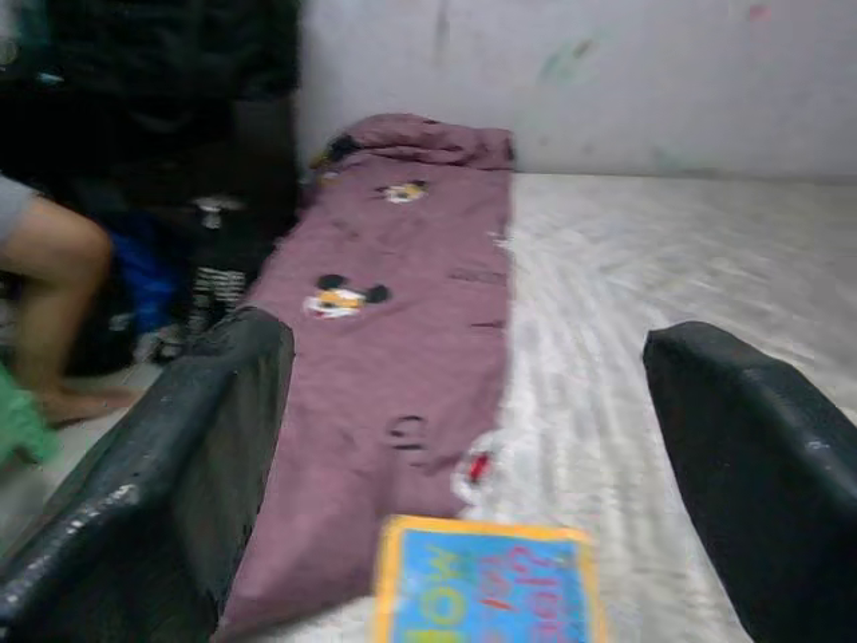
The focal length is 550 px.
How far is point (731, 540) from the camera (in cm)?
7.6
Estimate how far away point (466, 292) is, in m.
0.874
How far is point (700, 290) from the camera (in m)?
0.912
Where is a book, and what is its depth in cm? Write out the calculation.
Position in the image: (481, 590)
Opposite edges: (375, 579), (596, 579)
Apparent size = 596 − 375 = 221 px
True size ≈ 18.8 cm
Distance from the camera = focal length × true size / apparent size = 550 × 18.8 / 221 = 46.8 cm
